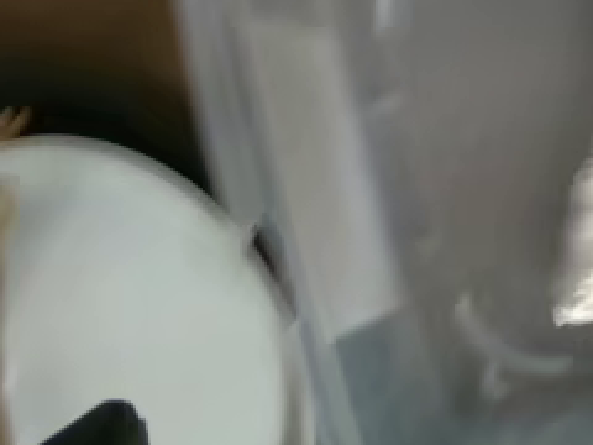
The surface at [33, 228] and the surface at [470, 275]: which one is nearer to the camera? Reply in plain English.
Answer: The surface at [470, 275] is in front.
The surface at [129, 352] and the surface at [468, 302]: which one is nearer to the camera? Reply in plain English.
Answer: The surface at [468, 302] is in front.
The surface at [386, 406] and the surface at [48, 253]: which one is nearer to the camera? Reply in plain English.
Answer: The surface at [386, 406] is in front.
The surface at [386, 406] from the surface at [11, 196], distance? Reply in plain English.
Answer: About 0.165 m apart.
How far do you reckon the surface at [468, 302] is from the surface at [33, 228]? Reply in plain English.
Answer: Close to 0.155 m.
